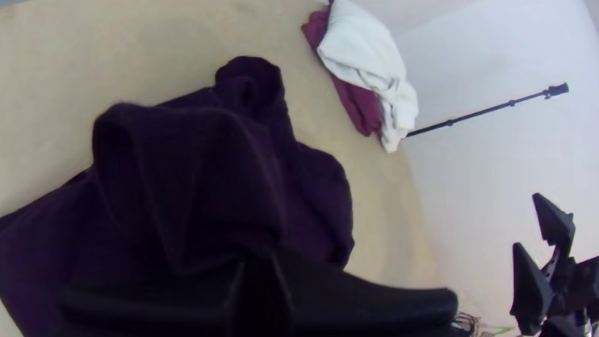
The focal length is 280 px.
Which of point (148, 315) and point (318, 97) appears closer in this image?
point (148, 315)

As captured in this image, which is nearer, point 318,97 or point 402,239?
point 318,97

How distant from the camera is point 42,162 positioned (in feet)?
0.46

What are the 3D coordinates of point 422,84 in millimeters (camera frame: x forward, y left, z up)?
(1602, -798, 528)

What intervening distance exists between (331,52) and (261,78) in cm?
19.3

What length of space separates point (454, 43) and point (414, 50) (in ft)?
0.90

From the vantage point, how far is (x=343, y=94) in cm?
43.7

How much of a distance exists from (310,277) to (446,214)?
1.89 m

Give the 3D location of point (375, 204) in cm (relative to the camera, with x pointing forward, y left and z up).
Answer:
(44.6, -12.7, -5.7)

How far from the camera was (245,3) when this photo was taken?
33.7 cm

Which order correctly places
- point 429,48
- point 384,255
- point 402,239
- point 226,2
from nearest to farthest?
point 226,2 < point 384,255 < point 402,239 < point 429,48

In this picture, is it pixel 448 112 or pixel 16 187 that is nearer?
pixel 16 187

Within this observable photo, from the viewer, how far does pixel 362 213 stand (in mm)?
414

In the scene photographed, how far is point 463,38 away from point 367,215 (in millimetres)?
1538

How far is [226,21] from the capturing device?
11.98 inches

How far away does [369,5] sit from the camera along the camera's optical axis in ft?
3.03

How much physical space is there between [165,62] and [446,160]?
173.6 cm

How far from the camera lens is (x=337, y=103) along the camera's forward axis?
0.43m

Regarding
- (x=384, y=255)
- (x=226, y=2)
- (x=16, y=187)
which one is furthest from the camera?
(x=384, y=255)

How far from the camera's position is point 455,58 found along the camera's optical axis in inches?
55.56

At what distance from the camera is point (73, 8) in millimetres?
168

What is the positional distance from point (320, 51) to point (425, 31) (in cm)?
148.5

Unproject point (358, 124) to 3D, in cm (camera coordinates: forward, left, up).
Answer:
(44.6, -9.8, 7.1)
